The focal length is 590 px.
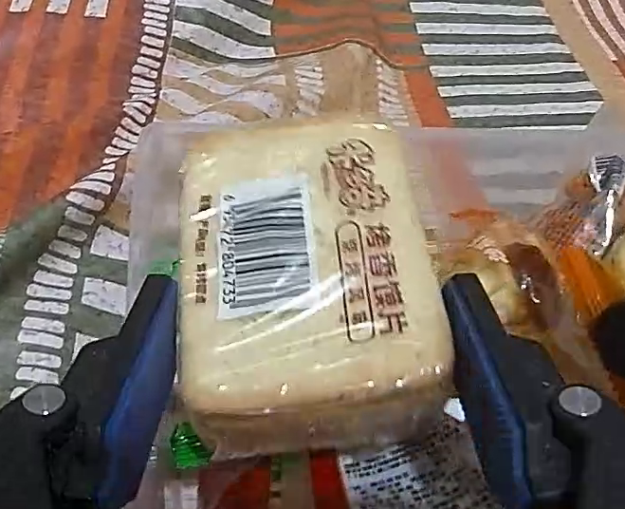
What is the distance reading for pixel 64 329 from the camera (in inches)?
7.58

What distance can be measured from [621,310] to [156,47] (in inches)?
11.50

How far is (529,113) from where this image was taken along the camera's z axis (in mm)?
359

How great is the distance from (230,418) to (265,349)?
0.046ft

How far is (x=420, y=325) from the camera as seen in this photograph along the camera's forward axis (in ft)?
0.352

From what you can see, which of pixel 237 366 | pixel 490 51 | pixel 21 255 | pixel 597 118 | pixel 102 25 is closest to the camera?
pixel 237 366

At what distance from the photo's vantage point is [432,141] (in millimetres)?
196

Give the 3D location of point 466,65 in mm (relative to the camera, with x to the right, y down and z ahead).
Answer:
(111, -133, 392)

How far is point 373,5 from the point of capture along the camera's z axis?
0.413 meters

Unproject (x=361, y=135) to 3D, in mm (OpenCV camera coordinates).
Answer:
(12, -28, 133)

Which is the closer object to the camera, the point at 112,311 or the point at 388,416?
the point at 388,416

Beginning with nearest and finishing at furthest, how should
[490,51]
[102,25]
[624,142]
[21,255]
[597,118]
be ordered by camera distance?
[21,255] → [624,142] → [102,25] → [597,118] → [490,51]

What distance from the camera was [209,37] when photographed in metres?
0.340

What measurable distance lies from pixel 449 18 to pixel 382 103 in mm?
124

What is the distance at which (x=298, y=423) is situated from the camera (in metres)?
0.103

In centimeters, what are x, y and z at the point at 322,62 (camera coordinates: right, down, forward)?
(0.6, -11.4, 33.5)

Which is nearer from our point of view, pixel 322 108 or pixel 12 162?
pixel 12 162

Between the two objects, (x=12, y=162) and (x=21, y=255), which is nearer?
(x=21, y=255)

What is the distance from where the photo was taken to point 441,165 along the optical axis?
0.197m

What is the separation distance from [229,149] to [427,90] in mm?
274

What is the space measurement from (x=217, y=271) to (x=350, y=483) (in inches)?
1.94

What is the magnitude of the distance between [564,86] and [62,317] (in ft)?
1.169

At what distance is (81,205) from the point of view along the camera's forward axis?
208mm
